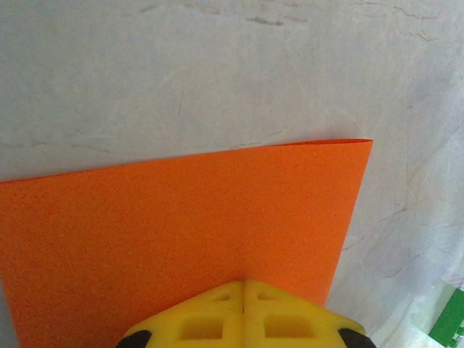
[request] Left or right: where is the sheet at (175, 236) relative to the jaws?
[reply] From what I can see, left.
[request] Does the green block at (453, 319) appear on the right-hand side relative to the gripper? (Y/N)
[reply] Y
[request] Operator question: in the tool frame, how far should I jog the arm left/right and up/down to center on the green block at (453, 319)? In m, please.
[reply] Go 0.236 metres to the right and 0.206 metres down.
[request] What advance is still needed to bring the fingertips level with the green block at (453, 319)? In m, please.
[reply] About 0.160 metres along the axis.
